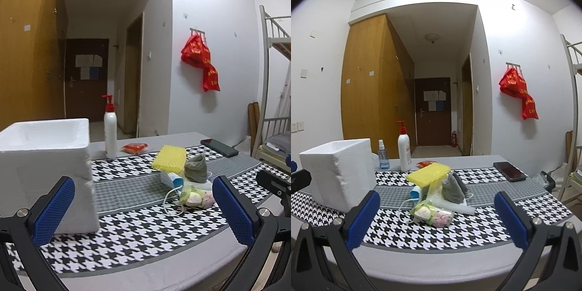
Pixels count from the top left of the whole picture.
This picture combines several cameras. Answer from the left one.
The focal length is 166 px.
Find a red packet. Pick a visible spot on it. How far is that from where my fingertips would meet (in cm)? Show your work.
Where the fingertips would meet: pixel (142, 171), depth ≈ 13.1 cm
Red packet: pixel (134, 147), depth ≈ 56.6 cm
Forward = object depth - fingertip depth = 56.6 - 13.1 = 43.5 cm
Right of the fingertips ≈ -3.1 cm
Down from the fingertips ≈ 3.1 cm
Total distance = √(forward² + right² + down²) = √(43.5² + (-3.1)² + 3.1²) = 43.7 cm
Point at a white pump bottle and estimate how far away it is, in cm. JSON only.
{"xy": [111, 135], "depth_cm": 49.6}
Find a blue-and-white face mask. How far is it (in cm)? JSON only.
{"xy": [170, 179], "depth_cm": 32.8}
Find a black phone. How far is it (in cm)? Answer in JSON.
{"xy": [218, 147], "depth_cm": 60.4}
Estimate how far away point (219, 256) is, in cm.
18.2
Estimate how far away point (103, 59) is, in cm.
367.9
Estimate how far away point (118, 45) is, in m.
3.370
